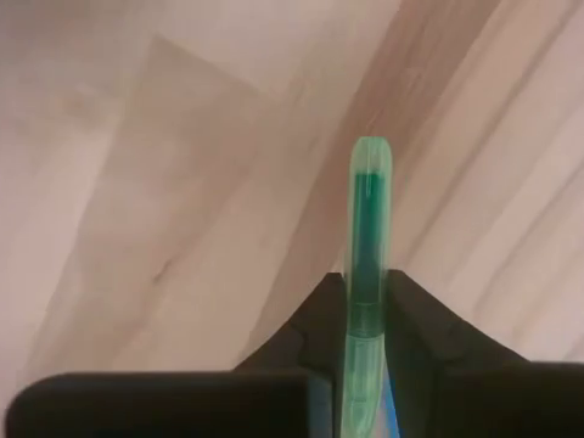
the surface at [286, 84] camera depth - 13.5 centimetres.
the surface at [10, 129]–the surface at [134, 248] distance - 5.8 centimetres.
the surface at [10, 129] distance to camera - 14.4 centimetres.
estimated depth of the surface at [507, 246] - 15.2 centimetres.
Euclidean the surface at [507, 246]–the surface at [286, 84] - 10.7 centimetres.
